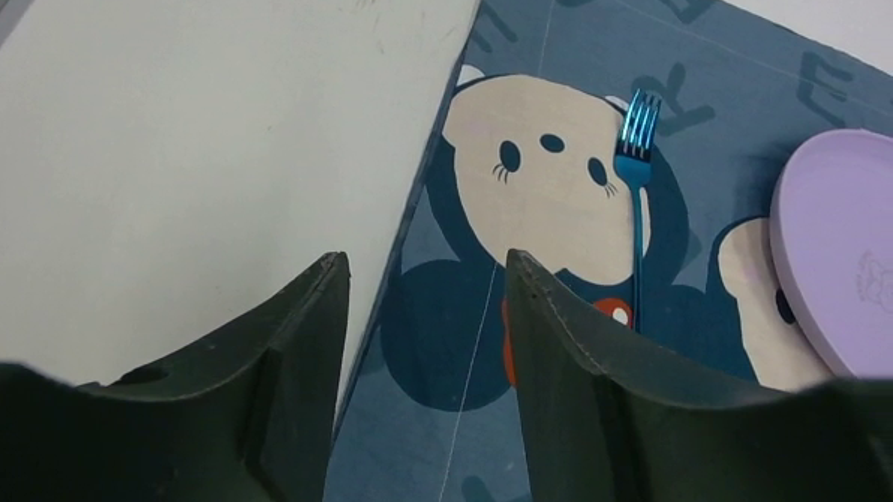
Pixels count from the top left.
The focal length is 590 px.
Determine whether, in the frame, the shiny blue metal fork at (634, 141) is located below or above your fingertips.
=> above
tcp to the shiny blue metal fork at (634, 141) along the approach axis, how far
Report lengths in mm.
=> 177
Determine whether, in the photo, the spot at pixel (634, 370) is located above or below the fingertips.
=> below
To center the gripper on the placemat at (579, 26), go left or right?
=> right
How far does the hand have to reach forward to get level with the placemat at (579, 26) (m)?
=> 0.267
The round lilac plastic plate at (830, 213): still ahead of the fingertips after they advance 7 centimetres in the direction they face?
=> yes
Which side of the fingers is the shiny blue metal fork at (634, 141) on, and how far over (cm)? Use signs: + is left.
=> -13.0
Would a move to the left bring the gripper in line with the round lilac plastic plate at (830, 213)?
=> no
